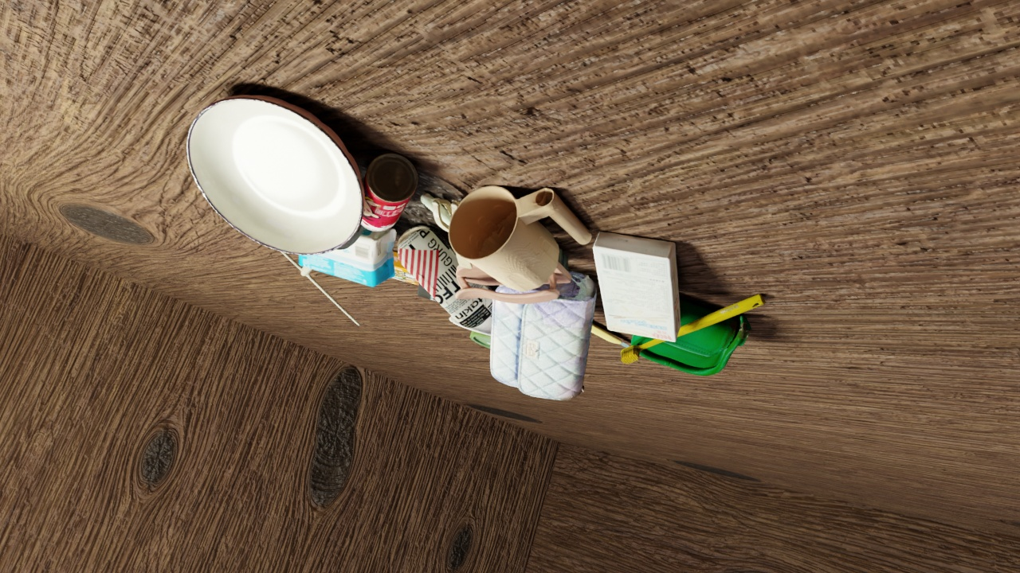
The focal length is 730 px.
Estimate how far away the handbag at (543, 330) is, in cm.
99.1
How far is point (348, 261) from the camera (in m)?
0.948
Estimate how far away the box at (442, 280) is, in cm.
98.7
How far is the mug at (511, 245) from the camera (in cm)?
78.0
